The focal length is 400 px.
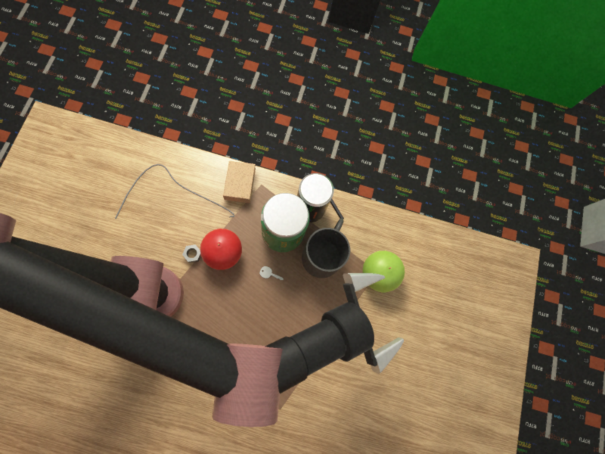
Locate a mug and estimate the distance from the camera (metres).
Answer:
[326, 251], 0.834 metres

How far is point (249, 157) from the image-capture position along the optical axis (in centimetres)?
179.1

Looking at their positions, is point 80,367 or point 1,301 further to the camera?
point 80,367

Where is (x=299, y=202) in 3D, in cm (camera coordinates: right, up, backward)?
(-0.5, 4.4, -71.8)

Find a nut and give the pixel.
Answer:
(188, 250)

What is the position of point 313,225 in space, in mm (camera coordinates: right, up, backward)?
(23, 2, -849)

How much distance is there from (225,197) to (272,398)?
45.4 centimetres

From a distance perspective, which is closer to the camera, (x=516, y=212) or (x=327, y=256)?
(x=327, y=256)

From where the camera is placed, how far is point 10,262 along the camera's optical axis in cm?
40.2

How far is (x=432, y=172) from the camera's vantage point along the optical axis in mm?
1850

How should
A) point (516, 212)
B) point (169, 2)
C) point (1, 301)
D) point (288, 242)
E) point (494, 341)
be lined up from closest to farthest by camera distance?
1. point (1, 301)
2. point (288, 242)
3. point (494, 341)
4. point (516, 212)
5. point (169, 2)

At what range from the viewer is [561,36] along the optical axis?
1.636m

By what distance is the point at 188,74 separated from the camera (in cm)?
186.8

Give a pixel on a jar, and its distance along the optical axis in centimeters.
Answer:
(284, 222), 70.6 centimeters

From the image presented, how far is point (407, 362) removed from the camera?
796mm

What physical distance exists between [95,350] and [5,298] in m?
0.400

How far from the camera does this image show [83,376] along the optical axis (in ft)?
2.426

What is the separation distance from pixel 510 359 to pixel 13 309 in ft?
2.788

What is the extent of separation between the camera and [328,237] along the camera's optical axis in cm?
81.3

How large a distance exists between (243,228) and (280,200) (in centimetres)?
15.5
